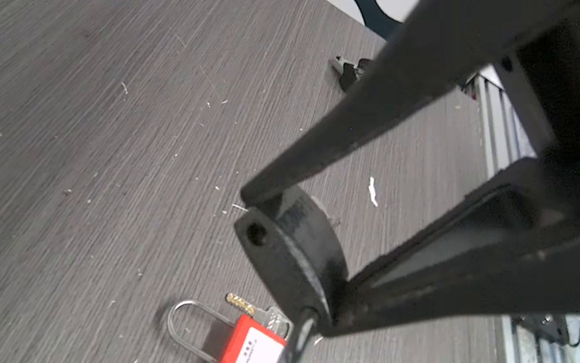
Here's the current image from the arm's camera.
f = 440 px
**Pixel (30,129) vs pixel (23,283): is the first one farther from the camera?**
yes

